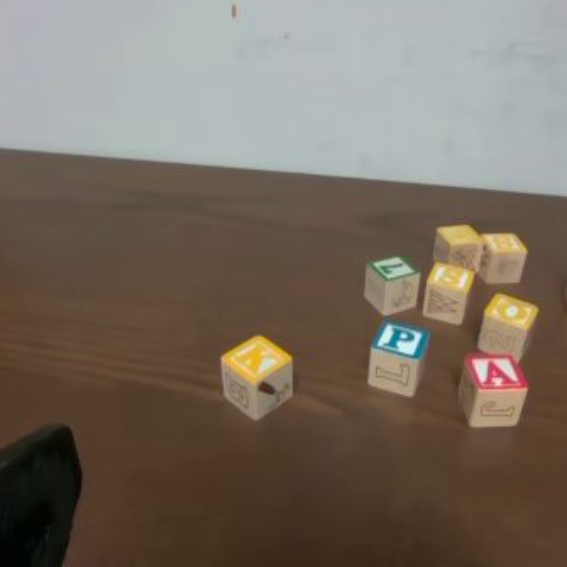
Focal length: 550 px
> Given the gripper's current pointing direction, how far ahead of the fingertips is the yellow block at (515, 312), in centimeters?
Roughly 24.0 cm.
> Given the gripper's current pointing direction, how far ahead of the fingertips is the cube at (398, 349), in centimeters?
Roughly 19.9 cm.
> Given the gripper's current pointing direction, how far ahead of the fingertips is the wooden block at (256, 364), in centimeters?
Roughly 18.1 cm.
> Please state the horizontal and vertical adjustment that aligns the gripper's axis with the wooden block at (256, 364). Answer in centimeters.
Left: 4.9 cm; down: 11.5 cm.
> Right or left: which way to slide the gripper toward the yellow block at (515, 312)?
Right.
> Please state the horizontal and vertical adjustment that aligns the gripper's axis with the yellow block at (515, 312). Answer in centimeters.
Right: 11.3 cm; down: 11.6 cm.
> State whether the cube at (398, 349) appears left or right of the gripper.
Right.
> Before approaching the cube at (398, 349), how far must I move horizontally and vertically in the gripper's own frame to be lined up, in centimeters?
Right: 3.3 cm; down: 11.7 cm.
